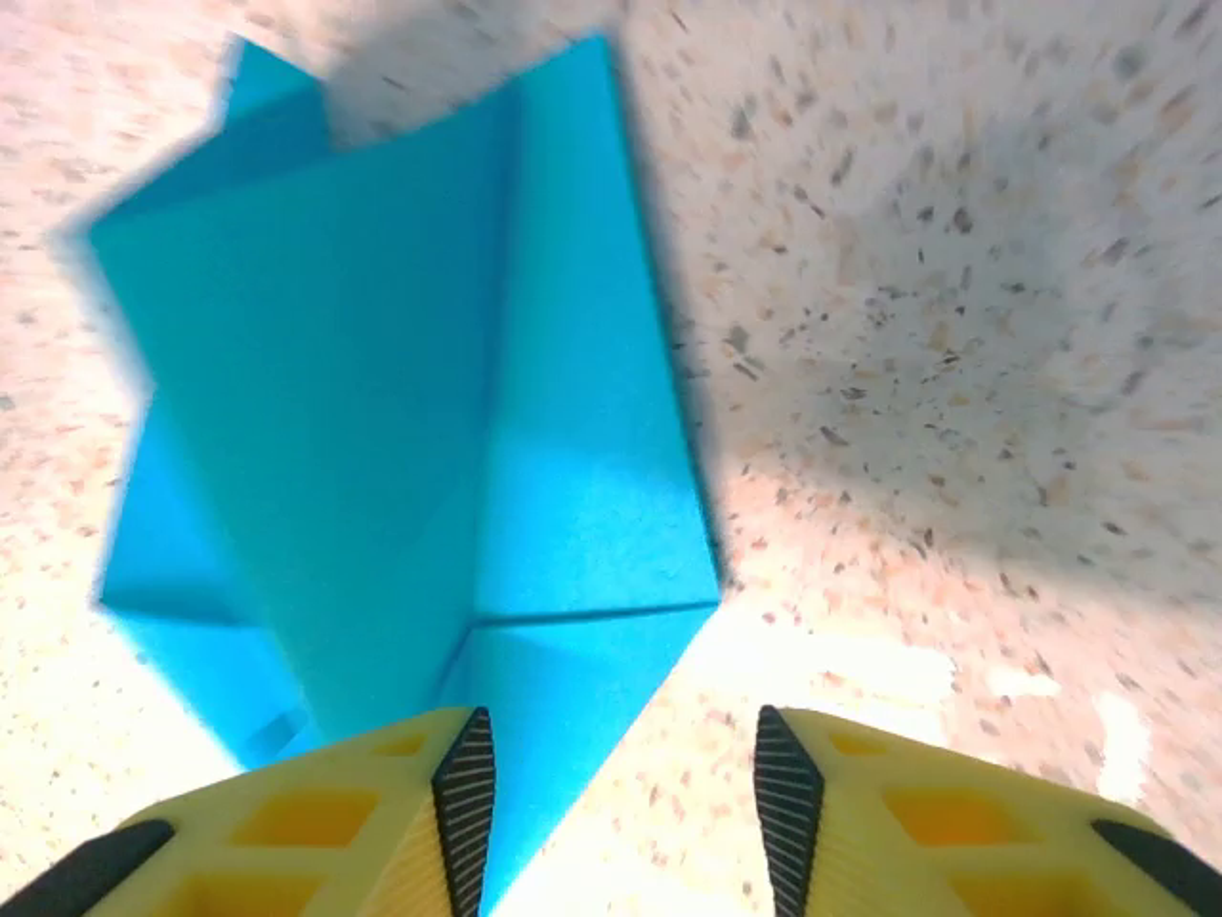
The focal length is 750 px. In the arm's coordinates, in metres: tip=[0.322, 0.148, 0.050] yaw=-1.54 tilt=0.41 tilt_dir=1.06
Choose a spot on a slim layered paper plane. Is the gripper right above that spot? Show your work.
Slim layered paper plane: pixel (413, 495)
Where the gripper would land: (707, 609)
Offset right in the picture ≈ -0.045 m
Offset up in the picture ≈ 0.021 m
Picture right, in the arm's axes = (cos(yaw), sin(yaw)) = (cos(-1.54), sin(-1.54)) = (0.031, -1.000)
Picture up, in the arm's axes = (-sin(yaw), cos(yaw)) = (1.000, 0.031)
Move = offset right × picture right + offset up × picture up = -0.045 × (0.031, -1.000) + 0.021 × (1.000, 0.031) = (0.020, 0.046) m
Goal = tip + move = (0.322, 0.148) + (0.020, 0.046) = (0.342, 0.194) m
Distance to move = √(0.020² + 0.046²) = 0.050 m
Lined up (within 0.02 m)? 0.050 ≥ 0.02, so no
